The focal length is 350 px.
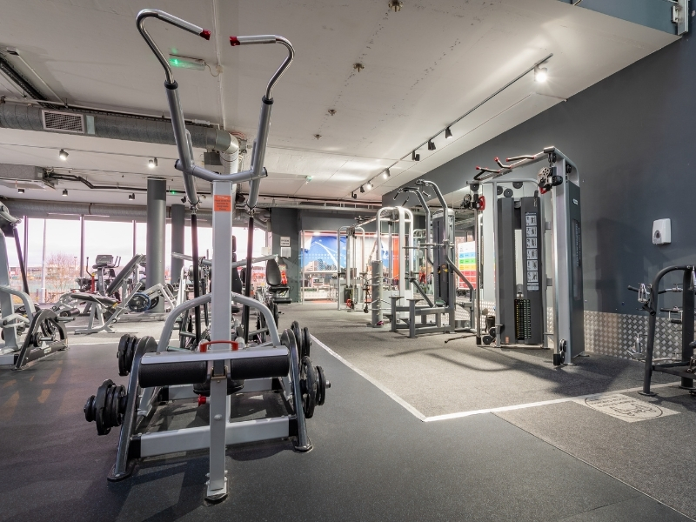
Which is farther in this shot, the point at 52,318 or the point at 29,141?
the point at 29,141

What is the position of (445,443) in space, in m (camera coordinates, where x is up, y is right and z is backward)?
(-1.00, 0.53, -1.93)

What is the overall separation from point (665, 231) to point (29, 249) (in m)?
16.0

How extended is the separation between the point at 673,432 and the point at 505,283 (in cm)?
269

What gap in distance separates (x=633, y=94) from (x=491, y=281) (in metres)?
3.54

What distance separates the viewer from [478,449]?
6.10 feet

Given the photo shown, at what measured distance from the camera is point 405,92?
486 cm

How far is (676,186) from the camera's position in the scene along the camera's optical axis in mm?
3617

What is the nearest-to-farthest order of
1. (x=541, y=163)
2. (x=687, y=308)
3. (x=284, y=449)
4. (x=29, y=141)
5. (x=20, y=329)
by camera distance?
(x=284, y=449), (x=687, y=308), (x=20, y=329), (x=541, y=163), (x=29, y=141)

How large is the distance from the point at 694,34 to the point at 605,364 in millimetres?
3457

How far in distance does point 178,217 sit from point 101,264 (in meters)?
3.02

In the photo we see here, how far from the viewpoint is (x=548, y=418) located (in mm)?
2275

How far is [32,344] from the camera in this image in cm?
388

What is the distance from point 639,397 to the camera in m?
2.70

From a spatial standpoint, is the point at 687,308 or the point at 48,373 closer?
the point at 687,308

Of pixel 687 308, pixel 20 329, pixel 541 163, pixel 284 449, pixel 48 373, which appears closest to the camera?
pixel 284 449

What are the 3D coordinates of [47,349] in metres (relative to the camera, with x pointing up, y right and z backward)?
(-1.03, -3.51, -4.09)

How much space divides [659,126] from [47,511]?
5.69 metres

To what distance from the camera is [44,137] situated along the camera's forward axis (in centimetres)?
616

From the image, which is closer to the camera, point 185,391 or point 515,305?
point 185,391

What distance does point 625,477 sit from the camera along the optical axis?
62.4 inches

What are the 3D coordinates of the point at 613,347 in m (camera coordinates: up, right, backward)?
(-1.03, 3.16, -4.15)

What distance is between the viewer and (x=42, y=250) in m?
11.7
